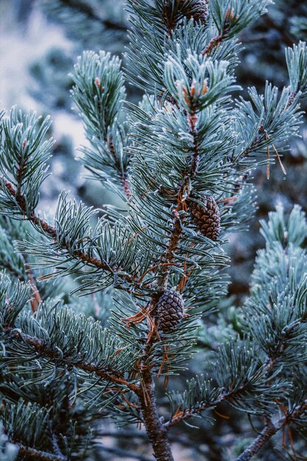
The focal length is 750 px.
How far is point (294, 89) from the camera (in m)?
0.78
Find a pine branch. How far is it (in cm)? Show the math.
Location: (65, 359)
Endpoints: (5, 330), (139, 389)
Apparent size = √((139 - 5)² + (389 - 330)²) = 146 px
True size ≈ 15.0 cm
Depth = focal length · true size / apparent size = 750 · 15.0 / 146 = 77.1 cm
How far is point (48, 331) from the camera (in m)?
0.77
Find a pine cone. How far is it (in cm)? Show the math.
Location: (206, 216)
Endpoints: (200, 197), (214, 239)
Apparent size = √((214 - 200)² + (239 - 197)²) = 44 px
True size ≈ 4.5 cm
Depth = focal length · true size / apparent size = 750 · 4.5 / 44 = 76.7 cm
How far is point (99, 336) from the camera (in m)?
0.79
